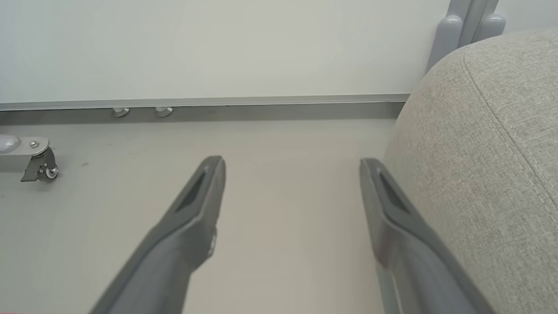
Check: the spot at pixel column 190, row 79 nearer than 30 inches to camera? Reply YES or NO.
YES
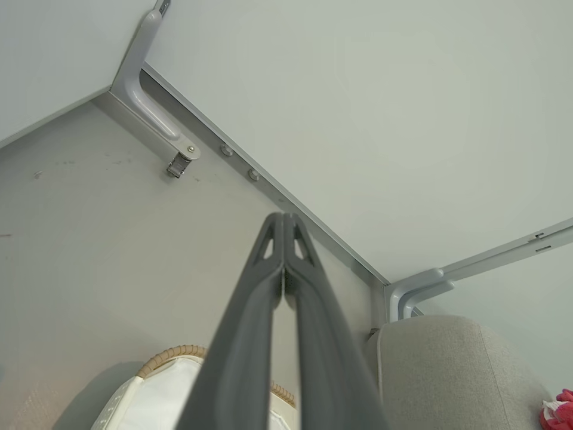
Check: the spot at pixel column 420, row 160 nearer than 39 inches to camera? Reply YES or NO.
YES
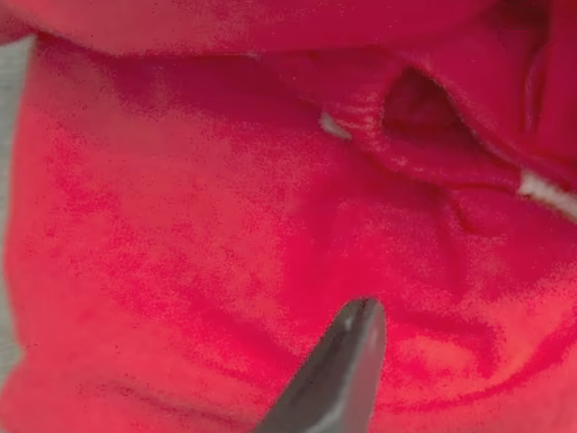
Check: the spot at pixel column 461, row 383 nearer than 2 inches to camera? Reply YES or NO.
NO
